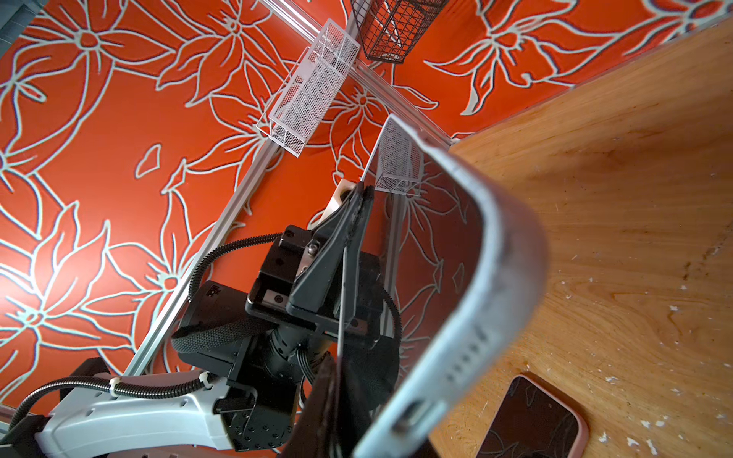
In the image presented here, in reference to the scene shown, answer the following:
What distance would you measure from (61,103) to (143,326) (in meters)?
0.480

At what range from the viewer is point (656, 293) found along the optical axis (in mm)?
228

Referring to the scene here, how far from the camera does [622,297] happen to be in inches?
9.70

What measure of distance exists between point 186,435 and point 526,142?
62.5cm

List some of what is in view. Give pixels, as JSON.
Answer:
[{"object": "phone case", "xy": [512, 277]}]

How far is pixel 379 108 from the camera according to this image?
29.84 inches

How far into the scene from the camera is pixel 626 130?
0.326 m

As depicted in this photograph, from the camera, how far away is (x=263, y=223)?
656 millimetres

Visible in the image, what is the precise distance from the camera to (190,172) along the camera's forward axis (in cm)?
60.9

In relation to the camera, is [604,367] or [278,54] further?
[278,54]

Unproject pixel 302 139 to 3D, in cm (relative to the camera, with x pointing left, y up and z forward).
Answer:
(11.3, 15.8, 52.7)

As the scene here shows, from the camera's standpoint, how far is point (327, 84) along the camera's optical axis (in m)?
0.599

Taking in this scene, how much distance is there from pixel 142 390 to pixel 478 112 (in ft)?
2.513

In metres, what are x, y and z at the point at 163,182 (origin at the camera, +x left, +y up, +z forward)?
(0.448, 0.085, 0.593)

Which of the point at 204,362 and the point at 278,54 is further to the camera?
the point at 278,54

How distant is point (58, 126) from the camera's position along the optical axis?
53.8cm

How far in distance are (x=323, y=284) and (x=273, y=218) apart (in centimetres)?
54.2

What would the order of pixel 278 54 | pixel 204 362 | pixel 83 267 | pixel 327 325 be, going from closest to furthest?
pixel 327 325
pixel 204 362
pixel 83 267
pixel 278 54
